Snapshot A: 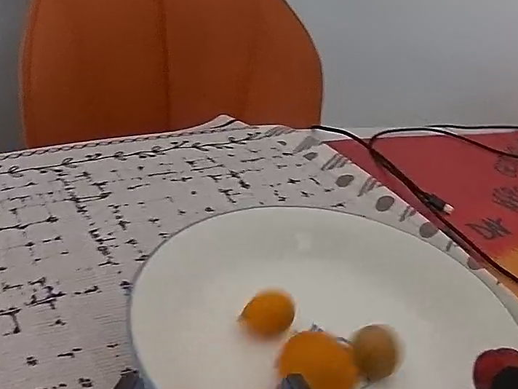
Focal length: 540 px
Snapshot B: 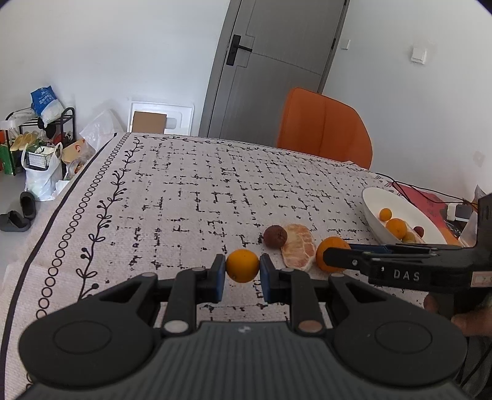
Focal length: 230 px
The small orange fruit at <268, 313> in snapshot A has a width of 2.6cm.
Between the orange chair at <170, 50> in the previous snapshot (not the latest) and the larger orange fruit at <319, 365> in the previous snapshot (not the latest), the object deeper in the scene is the orange chair.
